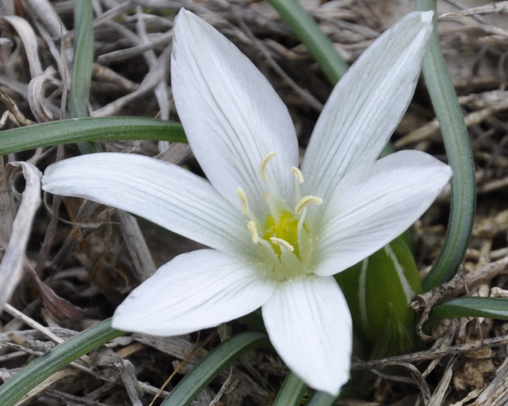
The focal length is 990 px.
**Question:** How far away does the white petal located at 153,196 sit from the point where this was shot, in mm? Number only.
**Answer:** 102

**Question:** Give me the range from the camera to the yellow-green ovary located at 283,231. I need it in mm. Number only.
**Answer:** 110

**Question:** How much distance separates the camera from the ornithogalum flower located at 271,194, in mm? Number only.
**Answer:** 109

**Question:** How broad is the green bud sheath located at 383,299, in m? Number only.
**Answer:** 0.008

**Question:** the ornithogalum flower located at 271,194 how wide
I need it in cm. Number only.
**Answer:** 4.5

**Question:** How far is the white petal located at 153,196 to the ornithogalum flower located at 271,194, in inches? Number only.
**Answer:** 0.6

